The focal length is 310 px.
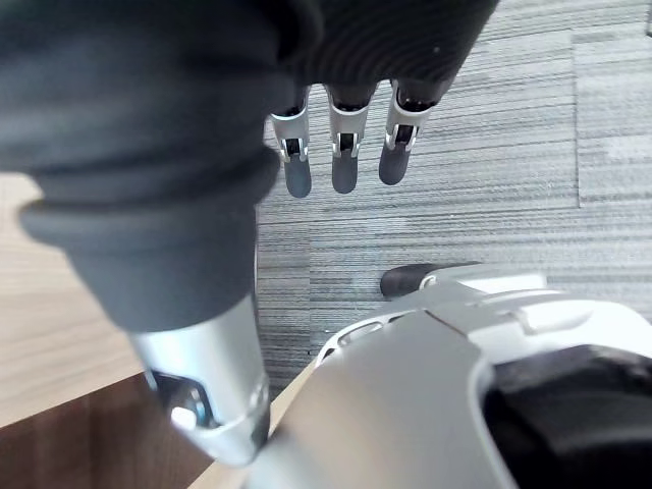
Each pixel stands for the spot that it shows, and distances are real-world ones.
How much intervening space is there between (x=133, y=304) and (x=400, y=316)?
0.081 metres

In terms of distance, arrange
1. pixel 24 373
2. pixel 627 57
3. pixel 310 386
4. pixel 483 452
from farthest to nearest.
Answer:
pixel 627 57, pixel 24 373, pixel 310 386, pixel 483 452

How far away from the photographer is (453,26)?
0.207ft

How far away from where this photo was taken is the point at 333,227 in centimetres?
61.2

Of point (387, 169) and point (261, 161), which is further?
point (387, 169)

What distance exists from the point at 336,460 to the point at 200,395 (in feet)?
0.118

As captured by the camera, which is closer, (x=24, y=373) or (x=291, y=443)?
(x=291, y=443)

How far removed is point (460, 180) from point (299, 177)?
1.571ft

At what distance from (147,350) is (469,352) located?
65 millimetres

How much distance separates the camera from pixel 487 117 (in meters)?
0.544

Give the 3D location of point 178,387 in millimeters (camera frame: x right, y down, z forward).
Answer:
(-27, 25, 60)

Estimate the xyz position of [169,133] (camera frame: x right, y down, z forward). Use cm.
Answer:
(-1.9, -1.6, 4.0)

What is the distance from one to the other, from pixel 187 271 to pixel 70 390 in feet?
1.015

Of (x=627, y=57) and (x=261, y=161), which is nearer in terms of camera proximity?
(x=261, y=161)

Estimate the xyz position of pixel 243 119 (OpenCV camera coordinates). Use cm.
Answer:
(-1.1, -2.1, 4.6)

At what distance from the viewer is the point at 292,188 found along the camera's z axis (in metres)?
0.179

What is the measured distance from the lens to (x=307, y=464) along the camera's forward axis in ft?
0.245

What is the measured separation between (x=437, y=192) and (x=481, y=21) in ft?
1.766

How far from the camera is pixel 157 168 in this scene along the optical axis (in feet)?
0.137

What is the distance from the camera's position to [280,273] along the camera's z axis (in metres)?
0.637

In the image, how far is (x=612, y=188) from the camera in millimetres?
495

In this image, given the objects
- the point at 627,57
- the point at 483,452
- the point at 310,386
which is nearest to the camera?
the point at 483,452

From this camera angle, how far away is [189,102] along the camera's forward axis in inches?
1.55
